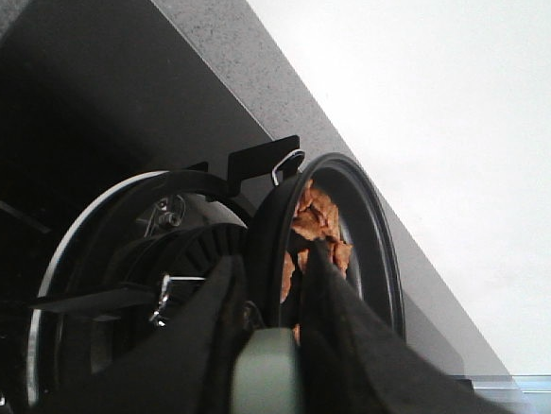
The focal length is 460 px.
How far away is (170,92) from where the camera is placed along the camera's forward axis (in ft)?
0.945

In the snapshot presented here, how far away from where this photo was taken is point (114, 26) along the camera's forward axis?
0.259 m

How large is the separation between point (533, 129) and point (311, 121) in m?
0.218

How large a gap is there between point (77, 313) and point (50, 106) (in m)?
0.098

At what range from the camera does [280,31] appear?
0.406m

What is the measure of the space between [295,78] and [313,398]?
0.380 m

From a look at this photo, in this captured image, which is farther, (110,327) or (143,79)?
(143,79)

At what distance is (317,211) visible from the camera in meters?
0.286

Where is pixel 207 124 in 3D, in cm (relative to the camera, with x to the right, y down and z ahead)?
(-4.6, -5.6, 31.2)

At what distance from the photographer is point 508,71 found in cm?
40.0

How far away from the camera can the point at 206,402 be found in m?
0.065

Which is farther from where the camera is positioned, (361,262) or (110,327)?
(361,262)

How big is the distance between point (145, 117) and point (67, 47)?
0.053 meters

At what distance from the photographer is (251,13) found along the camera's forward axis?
1.285 feet

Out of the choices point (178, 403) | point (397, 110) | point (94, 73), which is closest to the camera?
point (178, 403)

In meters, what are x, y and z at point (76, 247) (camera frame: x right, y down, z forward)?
(-0.083, 0.017, 0.197)

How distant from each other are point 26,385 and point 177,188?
11.1 cm

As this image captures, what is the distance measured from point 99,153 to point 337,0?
239mm

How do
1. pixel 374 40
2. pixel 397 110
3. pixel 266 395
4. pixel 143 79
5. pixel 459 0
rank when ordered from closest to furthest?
pixel 266 395 < pixel 143 79 < pixel 459 0 < pixel 374 40 < pixel 397 110

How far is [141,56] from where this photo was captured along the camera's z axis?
0.894 feet

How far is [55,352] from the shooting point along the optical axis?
0.182m

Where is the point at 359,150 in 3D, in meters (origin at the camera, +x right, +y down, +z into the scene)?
(0.095, -0.064, 0.520)
